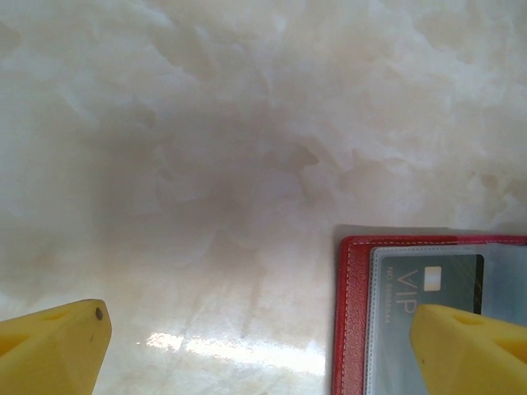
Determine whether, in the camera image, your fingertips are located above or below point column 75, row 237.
below

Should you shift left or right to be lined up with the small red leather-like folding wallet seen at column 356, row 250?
right

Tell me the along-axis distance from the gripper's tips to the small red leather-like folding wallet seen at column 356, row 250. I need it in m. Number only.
0.052

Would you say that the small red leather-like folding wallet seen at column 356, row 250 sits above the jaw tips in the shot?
yes

